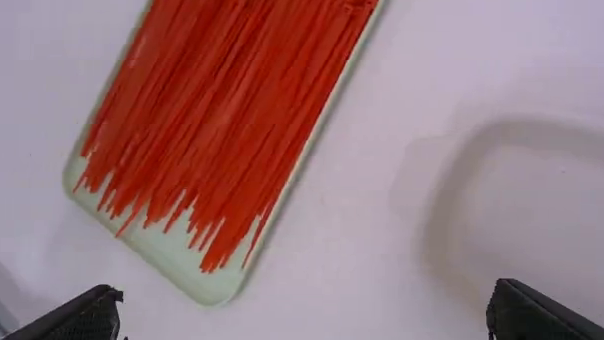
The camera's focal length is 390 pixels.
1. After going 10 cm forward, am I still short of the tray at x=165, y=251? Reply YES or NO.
YES
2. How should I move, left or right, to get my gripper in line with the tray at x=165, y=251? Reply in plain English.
From what I can see, left.
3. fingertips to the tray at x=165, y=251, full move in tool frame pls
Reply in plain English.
Shift 13.5 cm left, 17.1 cm down and 23.1 cm forward.
